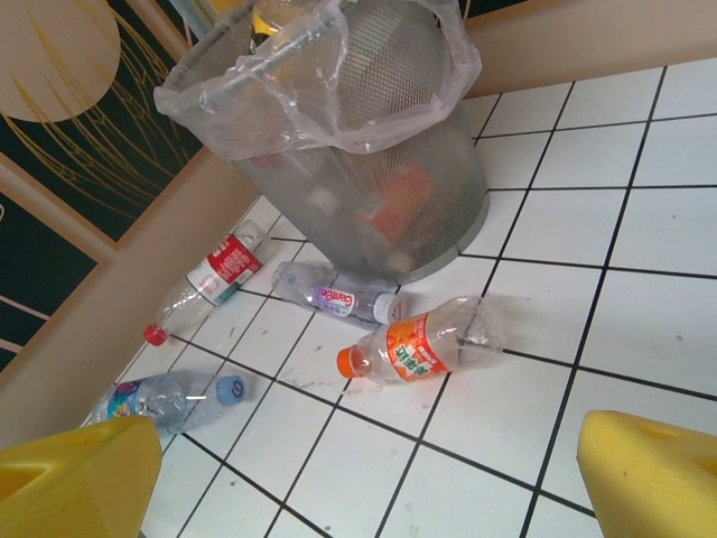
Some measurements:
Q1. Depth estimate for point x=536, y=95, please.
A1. It's roughly 594 mm from the lens.

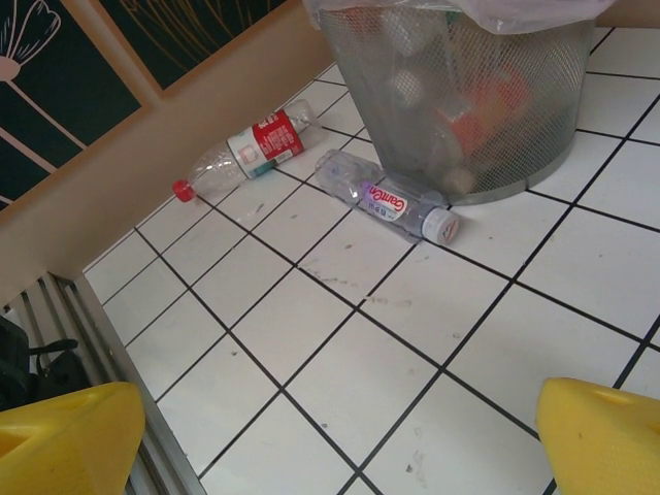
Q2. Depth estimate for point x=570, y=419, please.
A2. It's roughly 80 mm from the lens.

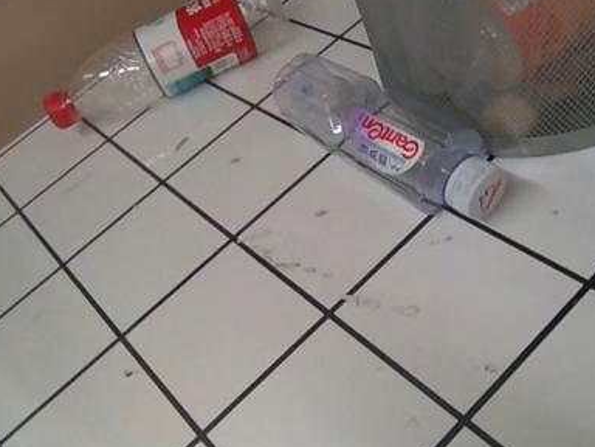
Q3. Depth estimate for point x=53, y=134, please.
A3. It's roughly 588 mm from the lens.

